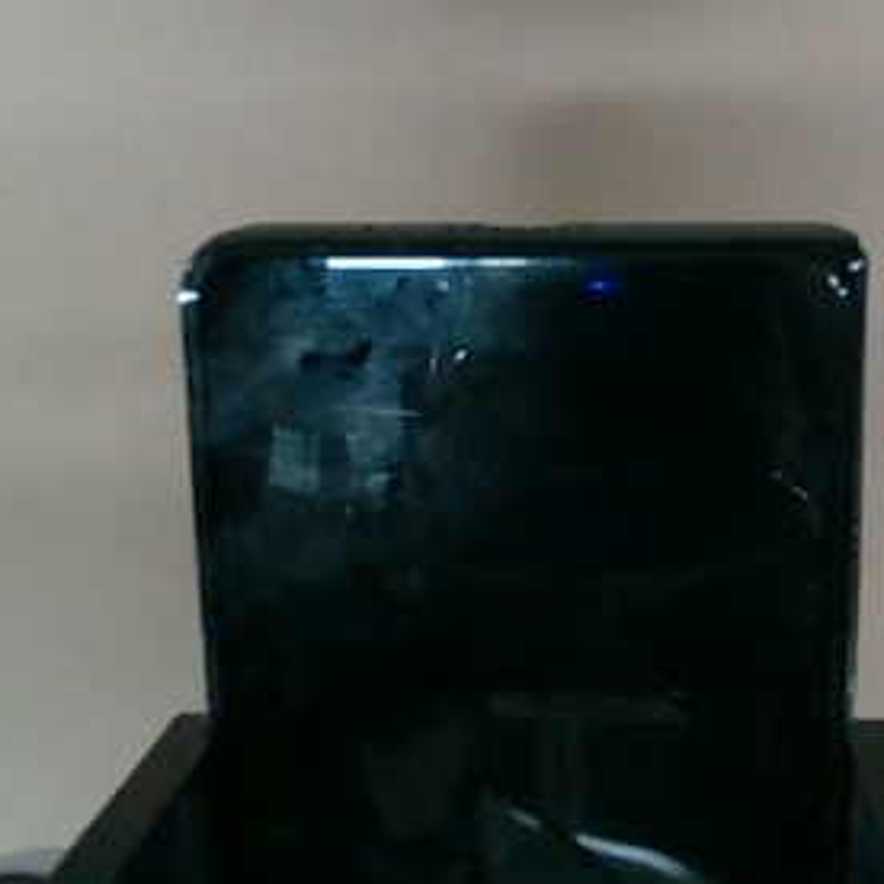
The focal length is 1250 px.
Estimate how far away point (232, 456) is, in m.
0.13
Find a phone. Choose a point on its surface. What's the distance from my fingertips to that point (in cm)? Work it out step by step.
Where the fingertips would meet: pixel (534, 765), depth ≈ 16.4 cm
Phone: pixel (526, 475), depth ≈ 12.7 cm
Forward = object depth - fingertip depth = 12.7 - 16.4 = -3.7 cm
Right of the fingertips ≈ 0.2 cm
Down from the fingertips ≈ -4.4 cm
Distance = sqrt(forward^2 + right^2 + down^2) = sqrt((-3.7)^2 + 0.2^2 + (-4.4)^2) = 5.8 cm
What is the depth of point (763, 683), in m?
0.13
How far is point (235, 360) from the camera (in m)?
0.13
